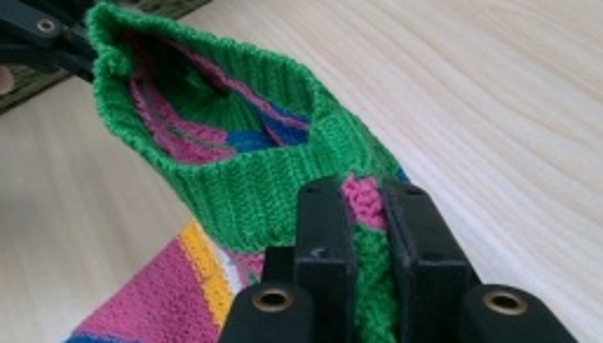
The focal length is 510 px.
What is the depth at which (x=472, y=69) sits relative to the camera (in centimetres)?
29.4

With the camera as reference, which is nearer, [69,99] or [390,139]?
[390,139]

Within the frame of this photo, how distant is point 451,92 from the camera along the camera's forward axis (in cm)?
28.7

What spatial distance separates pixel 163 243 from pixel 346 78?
0.143 m

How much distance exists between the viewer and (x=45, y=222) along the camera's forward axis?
28.8 cm

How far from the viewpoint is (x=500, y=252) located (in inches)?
8.96

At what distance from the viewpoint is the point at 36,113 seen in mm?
345

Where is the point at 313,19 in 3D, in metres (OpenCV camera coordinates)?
(0.008, -0.102, 0.347)

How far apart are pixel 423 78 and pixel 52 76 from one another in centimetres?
24.8

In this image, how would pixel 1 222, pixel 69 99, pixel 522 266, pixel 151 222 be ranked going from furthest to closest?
1. pixel 69 99
2. pixel 1 222
3. pixel 151 222
4. pixel 522 266

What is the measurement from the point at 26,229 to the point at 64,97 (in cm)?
10.4

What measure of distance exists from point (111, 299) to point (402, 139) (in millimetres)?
168

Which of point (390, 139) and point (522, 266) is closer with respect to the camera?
point (522, 266)

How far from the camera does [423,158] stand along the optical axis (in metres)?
0.265

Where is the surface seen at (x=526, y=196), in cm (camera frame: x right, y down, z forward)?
(10.8, 1.2, 24.2)

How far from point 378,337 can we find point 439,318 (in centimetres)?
1.1

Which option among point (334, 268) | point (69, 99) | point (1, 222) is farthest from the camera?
point (69, 99)

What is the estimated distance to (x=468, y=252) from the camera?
0.231 m

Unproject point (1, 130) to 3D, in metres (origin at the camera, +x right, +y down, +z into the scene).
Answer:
(-0.201, -0.028, 0.343)

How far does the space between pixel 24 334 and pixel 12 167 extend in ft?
0.384

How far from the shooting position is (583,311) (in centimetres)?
20.7

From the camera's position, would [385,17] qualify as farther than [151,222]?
Yes

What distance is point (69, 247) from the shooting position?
0.275m
